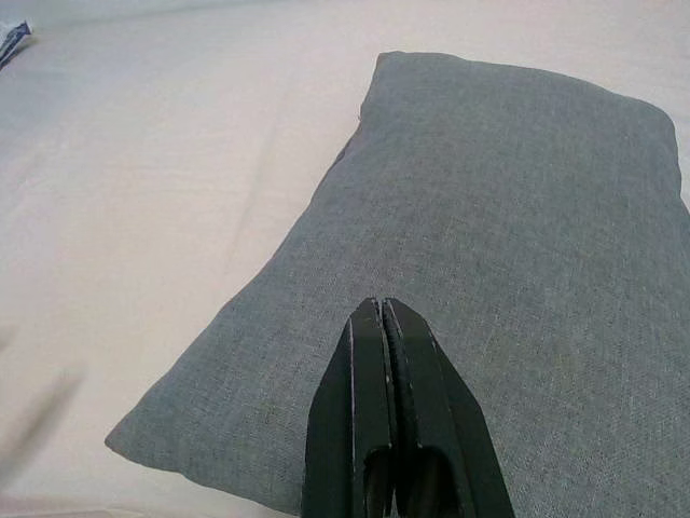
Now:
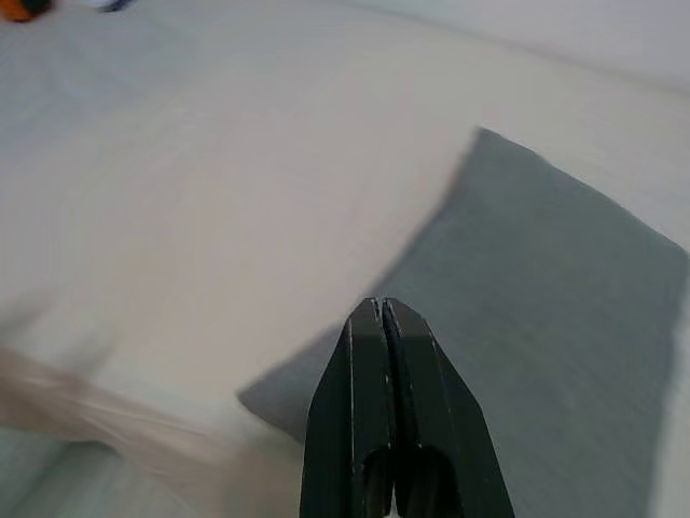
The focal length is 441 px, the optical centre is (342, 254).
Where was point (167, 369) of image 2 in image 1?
[55, 424]
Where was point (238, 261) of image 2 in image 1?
[137, 272]
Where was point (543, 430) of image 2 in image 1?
[533, 343]
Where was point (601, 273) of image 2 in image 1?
[558, 135]
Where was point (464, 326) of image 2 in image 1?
[390, 243]
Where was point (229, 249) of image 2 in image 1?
[124, 263]
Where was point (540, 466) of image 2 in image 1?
[540, 395]
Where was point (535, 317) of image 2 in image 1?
[486, 208]
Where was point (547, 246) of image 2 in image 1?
[482, 126]
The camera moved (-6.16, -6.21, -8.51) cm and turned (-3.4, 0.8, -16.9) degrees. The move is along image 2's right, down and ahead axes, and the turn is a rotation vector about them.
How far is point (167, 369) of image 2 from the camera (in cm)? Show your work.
In image 1: (55, 424)
Lens distortion: small
With the camera's turn undone = (55, 424) rotated by (3.4, -0.8, 16.9) degrees = (17, 306)
Shift in x = 17 − 167 = -150 px
Pixels from centre = 17 − 342 = -325 px
Depth = (focal length × move right − pixels from centre × move ahead) ÷ shift = (441 × (-6.16) − (-325) × (-8.51)) ÷ (-150) = (-2716.56 − 2765.75) ÷ (-150) = -5482.31 ÷ (-150) = 36.5 cm
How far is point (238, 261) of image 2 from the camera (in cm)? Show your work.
In image 1: (137, 272)
Lens distortion: small
With the camera's turn undone = (137, 272) rotated by (3.4, -0.8, 16.9) degrees = (136, 184)
Shift in x = 136 − 238 = -102 px
Pixels from centre = 136 − 342 = -206 px
Depth = (focal length × move right − pixels from centre × move ahead) ÷ shift = (441 × (-6.16) − (-206) × (-8.51)) ÷ (-102) = (-2716.56 − 1753.06) ÷ (-102) = -4469.62 ÷ (-102) = 43.8 cm
